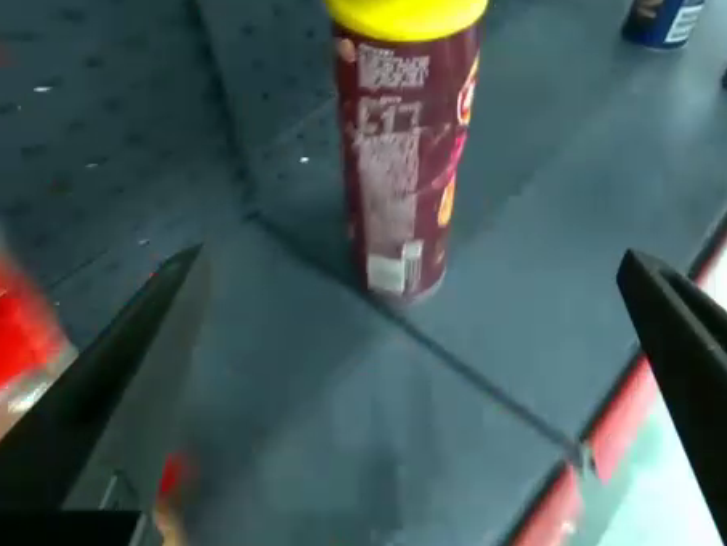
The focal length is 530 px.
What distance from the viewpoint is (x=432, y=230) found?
0.324m

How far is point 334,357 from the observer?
1.151 feet

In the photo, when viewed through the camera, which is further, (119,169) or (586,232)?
(586,232)

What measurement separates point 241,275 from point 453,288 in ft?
0.509

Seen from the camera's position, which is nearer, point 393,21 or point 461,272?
point 393,21

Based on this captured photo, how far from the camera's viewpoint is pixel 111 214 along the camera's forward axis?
1.112ft

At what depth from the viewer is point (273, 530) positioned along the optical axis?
0.289 m

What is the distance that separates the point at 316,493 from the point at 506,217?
249 mm

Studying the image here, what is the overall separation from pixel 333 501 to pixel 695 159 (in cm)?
41.0

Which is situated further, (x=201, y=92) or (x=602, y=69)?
(x=602, y=69)

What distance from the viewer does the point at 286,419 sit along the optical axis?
1.072 ft

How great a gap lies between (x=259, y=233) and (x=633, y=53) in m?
0.436

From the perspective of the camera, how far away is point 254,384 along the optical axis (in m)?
0.341

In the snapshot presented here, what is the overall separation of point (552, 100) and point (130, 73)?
0.376 metres

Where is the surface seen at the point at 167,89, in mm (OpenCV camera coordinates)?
(-117, -109, 324)

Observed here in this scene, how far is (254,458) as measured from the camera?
0.313m

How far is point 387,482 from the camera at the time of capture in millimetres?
301

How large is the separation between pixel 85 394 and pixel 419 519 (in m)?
0.248

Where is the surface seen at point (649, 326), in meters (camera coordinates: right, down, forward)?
(0.063, 0.012, 0.115)

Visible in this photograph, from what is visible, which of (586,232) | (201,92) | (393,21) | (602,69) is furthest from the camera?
(602,69)

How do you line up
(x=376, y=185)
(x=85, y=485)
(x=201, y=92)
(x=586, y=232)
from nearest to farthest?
(x=85, y=485), (x=376, y=185), (x=201, y=92), (x=586, y=232)

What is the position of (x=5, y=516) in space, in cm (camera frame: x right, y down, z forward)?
(-4.4, 3.0, 6.5)

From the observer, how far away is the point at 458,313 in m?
0.366
